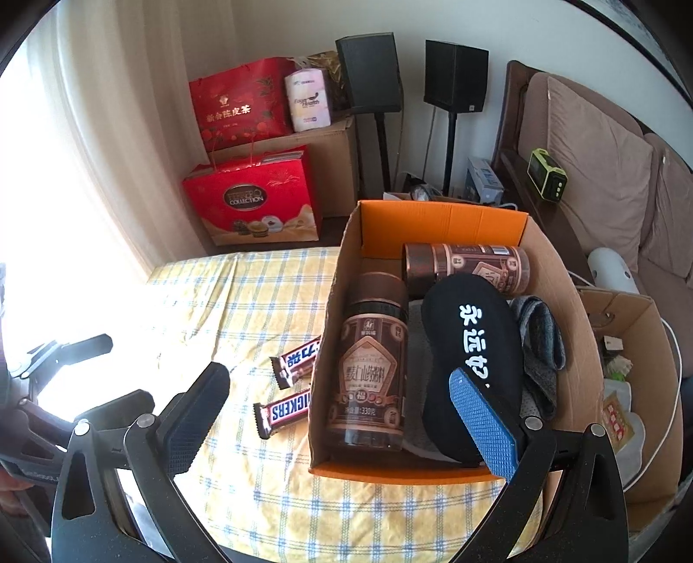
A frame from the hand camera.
Which is nearer to the camera, would you say: the box at x=441, y=221 or the grey sock at x=539, y=341?
[A] the grey sock
[B] the box
A
what is distance of the spot at pixel x=232, y=101 to the camera
[A] 47.1 cm
[B] 33.0 cm
[C] 23.1 cm
[D] 16.2 cm
A
So how far away from us is the spot at pixel x=256, y=105 in this picture?
[A] 48.6 cm
[B] 24.6 cm
A
Camera-wise, the spot at pixel x=490, y=120 or the spot at pixel x=292, y=88, which is closer?
[A] the spot at pixel x=490, y=120
[B] the spot at pixel x=292, y=88
B
distance from camera to the spot at pixel x=385, y=362?
[A] 20.2 cm
[B] 36.7 cm
A
